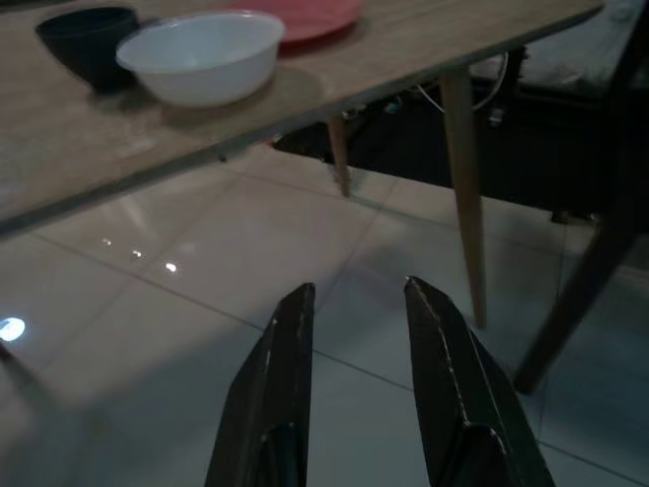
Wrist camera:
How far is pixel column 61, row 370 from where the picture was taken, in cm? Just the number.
93.7
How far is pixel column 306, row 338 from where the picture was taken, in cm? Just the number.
8.5
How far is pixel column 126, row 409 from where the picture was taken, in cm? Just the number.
87.3
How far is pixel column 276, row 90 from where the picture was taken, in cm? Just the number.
39.2
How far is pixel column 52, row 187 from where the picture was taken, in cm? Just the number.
31.3
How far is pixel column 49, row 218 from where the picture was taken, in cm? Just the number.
29.2
